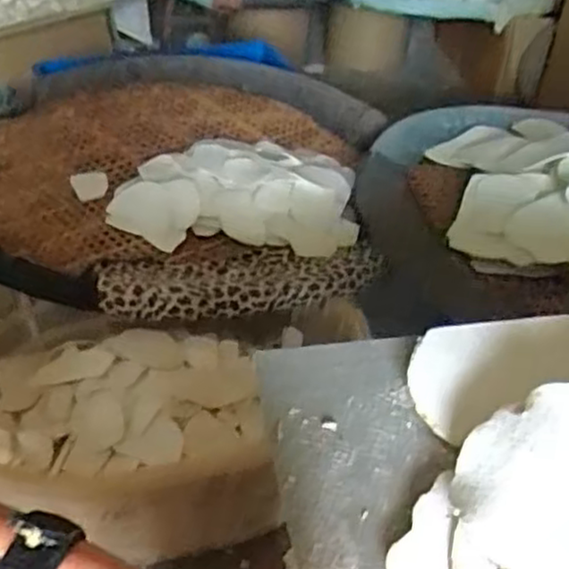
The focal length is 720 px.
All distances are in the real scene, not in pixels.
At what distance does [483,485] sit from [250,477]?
437 millimetres

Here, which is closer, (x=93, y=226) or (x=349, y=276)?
(x=349, y=276)

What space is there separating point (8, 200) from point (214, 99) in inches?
21.06

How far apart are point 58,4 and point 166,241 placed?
4.679 feet

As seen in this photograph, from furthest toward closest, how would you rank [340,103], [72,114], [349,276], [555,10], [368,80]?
[368,80], [555,10], [340,103], [72,114], [349,276]

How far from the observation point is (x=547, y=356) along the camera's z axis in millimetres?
547

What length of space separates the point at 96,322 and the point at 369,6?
64.65 inches

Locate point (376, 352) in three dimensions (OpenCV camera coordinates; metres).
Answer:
(0.072, 0.054, 0.559)

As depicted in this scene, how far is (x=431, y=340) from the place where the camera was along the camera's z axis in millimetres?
558

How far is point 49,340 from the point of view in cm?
113.1

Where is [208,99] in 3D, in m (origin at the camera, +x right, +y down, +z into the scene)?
(-0.163, -0.396, 1.609)

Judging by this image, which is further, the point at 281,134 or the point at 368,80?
the point at 368,80

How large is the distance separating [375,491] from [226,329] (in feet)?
1.870

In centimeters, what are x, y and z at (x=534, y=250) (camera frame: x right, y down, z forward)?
(36.6, -4.9, 106.2)

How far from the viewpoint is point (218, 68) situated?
1703 millimetres

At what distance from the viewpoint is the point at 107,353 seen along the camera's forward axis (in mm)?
968

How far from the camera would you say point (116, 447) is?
83.8 cm

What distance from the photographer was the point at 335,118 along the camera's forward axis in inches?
64.30

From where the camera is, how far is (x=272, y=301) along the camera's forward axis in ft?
3.284

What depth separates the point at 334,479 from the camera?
1.527ft

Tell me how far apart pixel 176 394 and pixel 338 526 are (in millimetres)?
502

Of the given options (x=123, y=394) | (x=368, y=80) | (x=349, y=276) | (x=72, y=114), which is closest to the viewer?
(x=123, y=394)

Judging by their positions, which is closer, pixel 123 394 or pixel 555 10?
pixel 123 394
